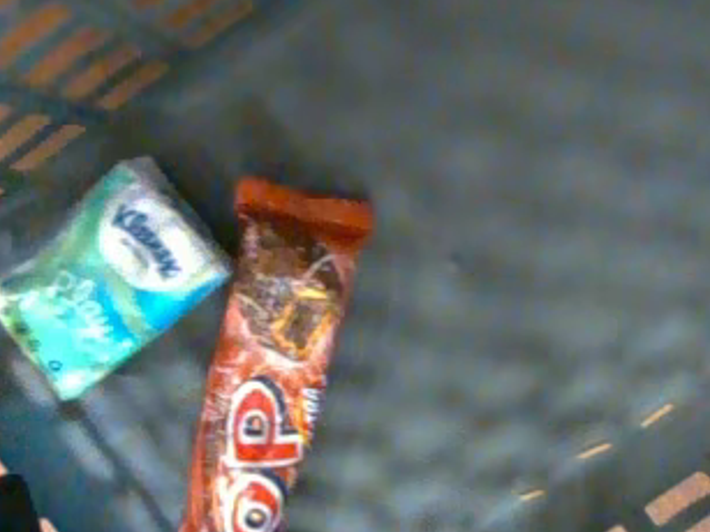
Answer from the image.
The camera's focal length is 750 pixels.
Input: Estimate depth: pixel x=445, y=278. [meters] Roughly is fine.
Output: 0.29 meters
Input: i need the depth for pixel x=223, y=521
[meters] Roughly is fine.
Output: 0.28 meters
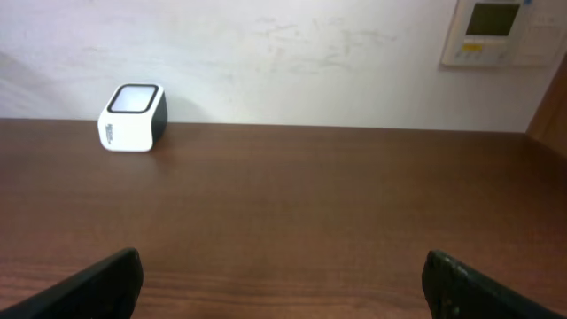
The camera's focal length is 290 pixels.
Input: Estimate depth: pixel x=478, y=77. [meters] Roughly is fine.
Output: 0.58 meters
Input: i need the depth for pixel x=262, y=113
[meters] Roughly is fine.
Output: 0.62 meters
